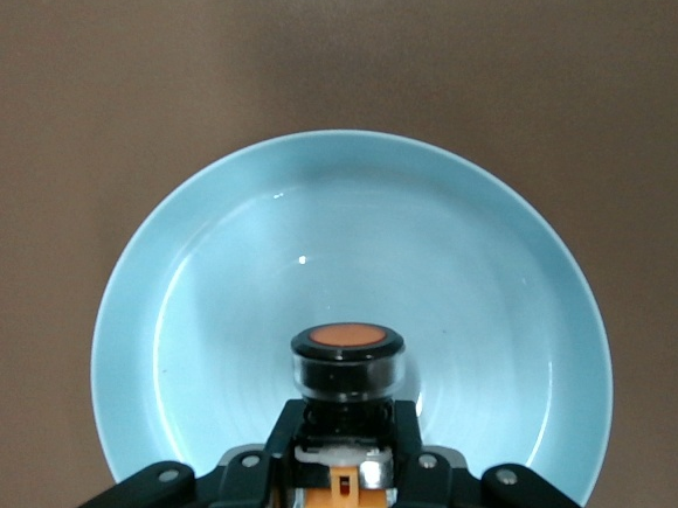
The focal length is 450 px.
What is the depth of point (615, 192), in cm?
16.4
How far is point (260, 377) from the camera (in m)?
0.175
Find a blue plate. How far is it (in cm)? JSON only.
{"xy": [312, 228], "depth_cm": 16.7}
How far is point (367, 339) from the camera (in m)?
0.141
